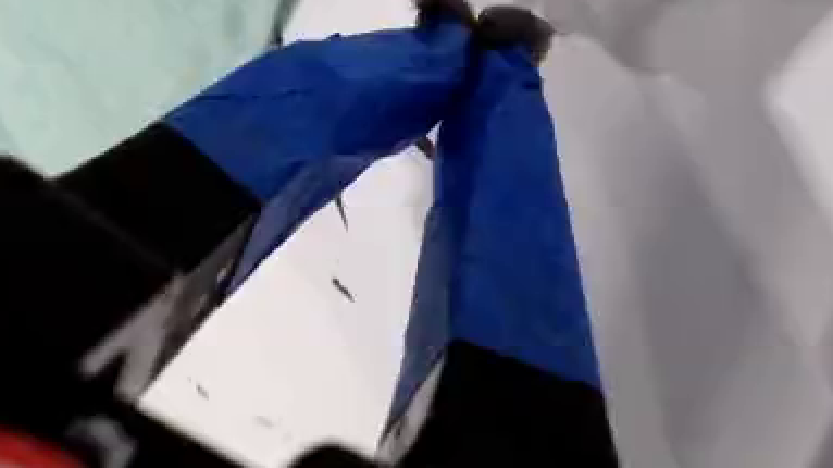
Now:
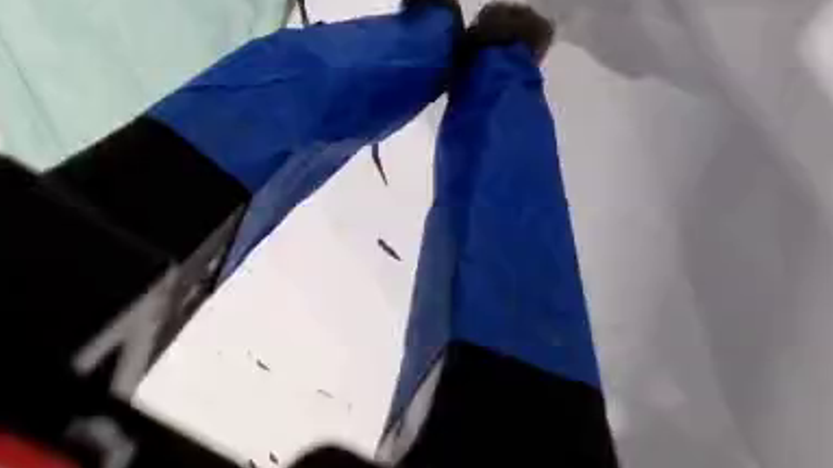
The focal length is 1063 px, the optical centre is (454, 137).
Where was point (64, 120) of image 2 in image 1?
[24, 141]
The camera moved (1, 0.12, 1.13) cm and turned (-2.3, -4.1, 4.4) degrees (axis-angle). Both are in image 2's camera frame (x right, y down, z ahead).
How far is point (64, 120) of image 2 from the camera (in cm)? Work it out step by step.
Same point in image 1: (24, 141)
Lens distortion: small
With the camera's turn undone = (24, 141) rotated by (2.3, 4.1, -4.4) degrees = (110, 128)
Parallax in x = 110 − 64 = 46 px
Pixels from centre = 110 − 454 = -344 px
Depth = (focal length × move right − pixels from centre × move ahead) / parallax = (1063 × 1 − (-344) × 1.13) / 46 = (1063 − (-388.72)) / 46 = 1451.72 / 46 = 31.6 cm
